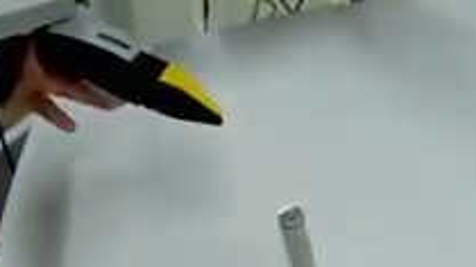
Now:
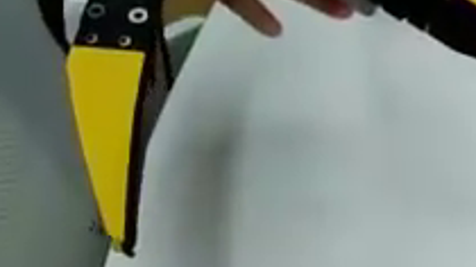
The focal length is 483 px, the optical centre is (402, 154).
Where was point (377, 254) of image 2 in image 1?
[148, 257]
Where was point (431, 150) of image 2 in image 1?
[188, 182]
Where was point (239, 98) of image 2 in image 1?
[60, 172]
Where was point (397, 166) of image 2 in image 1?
[164, 197]
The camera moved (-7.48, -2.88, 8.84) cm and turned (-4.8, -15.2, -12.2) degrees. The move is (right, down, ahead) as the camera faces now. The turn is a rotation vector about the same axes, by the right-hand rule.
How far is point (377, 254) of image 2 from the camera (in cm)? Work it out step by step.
Match in image 1: (148, 257)
Lens distortion: too large to triangulate
Depth ≈ 19.6 cm
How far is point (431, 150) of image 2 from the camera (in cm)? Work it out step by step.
Match in image 1: (188, 182)
Lens distortion: too large to triangulate
Depth ≈ 24.8 cm
